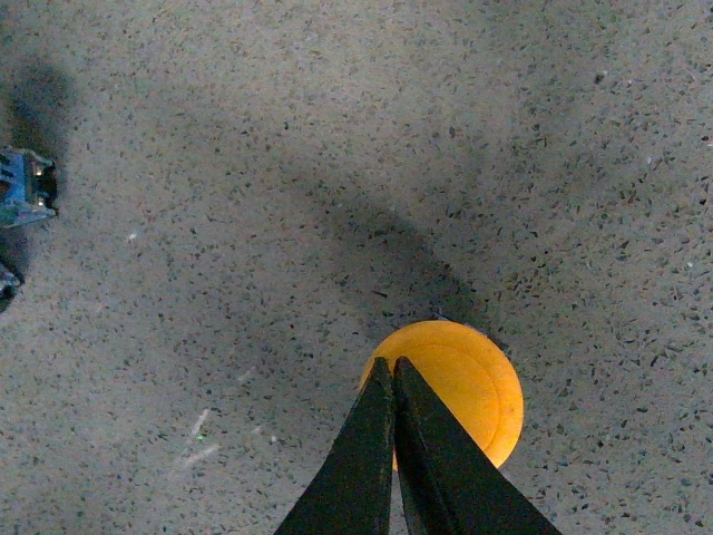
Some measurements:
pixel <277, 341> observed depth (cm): 17
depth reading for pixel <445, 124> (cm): 16
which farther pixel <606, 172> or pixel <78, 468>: pixel <78, 468>
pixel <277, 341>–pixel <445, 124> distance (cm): 10
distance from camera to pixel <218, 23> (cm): 19
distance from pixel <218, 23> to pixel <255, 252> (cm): 10
